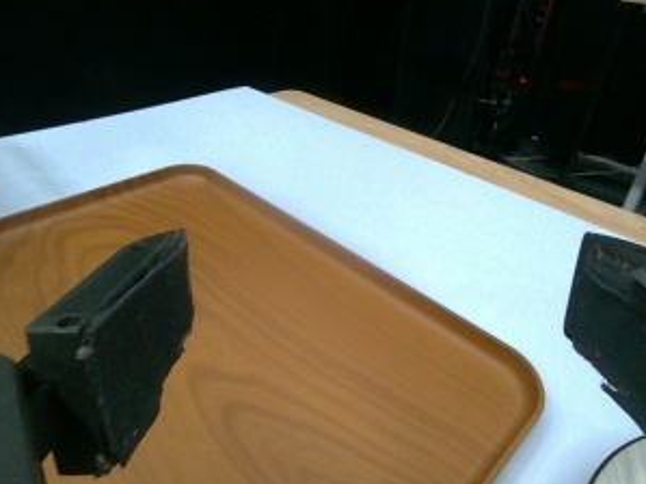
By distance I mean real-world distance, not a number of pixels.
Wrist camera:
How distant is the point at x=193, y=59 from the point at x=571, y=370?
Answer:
Looks like 121.1 cm.
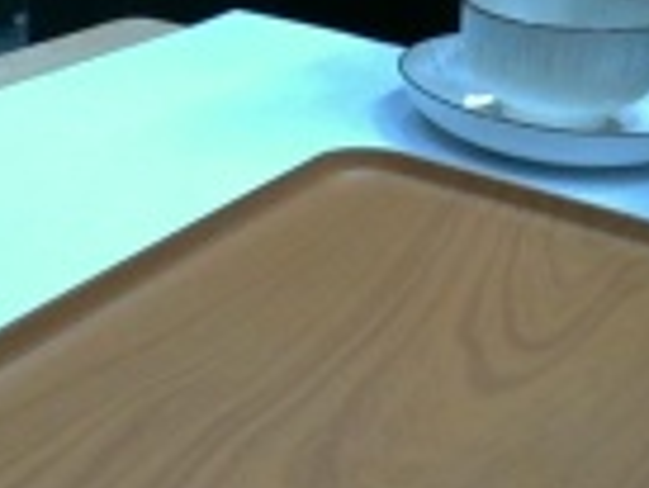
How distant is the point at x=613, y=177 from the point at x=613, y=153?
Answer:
Looks like 2.2 cm.
